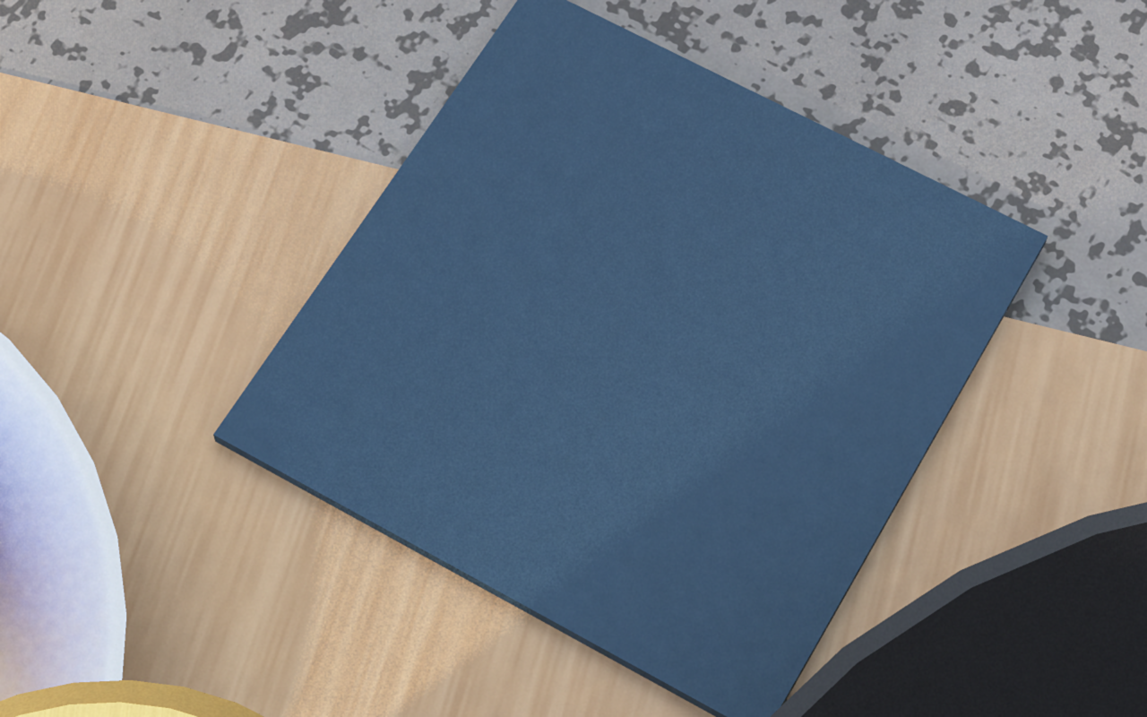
From this vantage point, how far off is the surface at [153, 185]?
a) 45 centimetres
b) 82 centimetres
Answer:
a)
what depth is the surface at [480, 56] at
a) 46 centimetres
b) 32 centimetres
Answer:
a)
Distance of the surface at [952, 600] from the lens?
a) 37 centimetres
b) 23 centimetres
c) 95 centimetres
d) 59 centimetres
Answer:
a)
Estimate the distance between the camera and the surface at [750, 543].
a) 42 centimetres
b) 23 centimetres
Answer:
a)
The surface at [815, 432] and the surface at [846, 216]: distance?
a) 8 centimetres
b) 2 centimetres
c) 4 centimetres
Answer:
c)
More than 60 centimetres between the camera and the surface at [188, 262]?
a) Yes
b) No
Answer:
b)
